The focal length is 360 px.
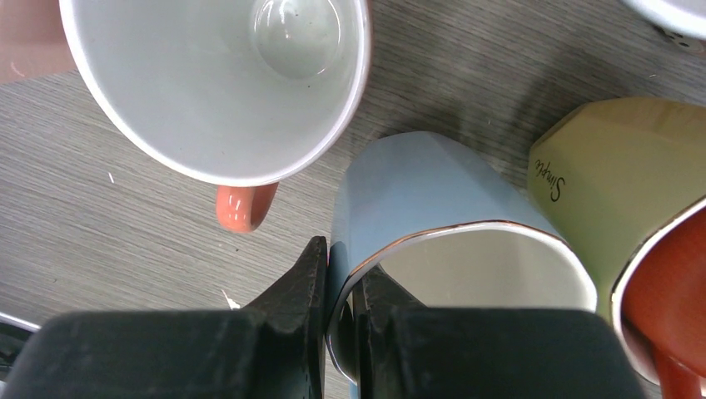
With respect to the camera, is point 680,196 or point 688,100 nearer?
point 680,196

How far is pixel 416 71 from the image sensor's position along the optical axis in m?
0.185

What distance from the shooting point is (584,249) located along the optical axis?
0.116 metres

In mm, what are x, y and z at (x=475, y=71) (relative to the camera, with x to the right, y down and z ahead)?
(65, -67, 182)

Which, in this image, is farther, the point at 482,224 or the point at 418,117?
the point at 418,117

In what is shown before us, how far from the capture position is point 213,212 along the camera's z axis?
23.7 centimetres

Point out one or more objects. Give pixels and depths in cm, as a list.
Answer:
- lime cup [617, 166]: 11.8 cm

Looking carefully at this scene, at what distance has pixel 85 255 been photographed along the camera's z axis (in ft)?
0.873

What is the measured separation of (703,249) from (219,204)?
0.478 ft

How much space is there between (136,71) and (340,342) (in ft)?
0.334

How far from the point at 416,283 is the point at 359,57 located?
0.105 metres

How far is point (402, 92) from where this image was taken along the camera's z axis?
19.0 centimetres

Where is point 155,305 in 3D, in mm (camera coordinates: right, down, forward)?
(-152, 80, 282)

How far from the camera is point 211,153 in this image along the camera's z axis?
11.3cm

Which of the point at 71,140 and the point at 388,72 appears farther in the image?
the point at 71,140

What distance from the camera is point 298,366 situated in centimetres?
5.2

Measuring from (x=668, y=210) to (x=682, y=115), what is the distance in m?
0.048

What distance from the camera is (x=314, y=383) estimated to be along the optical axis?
0.060 metres
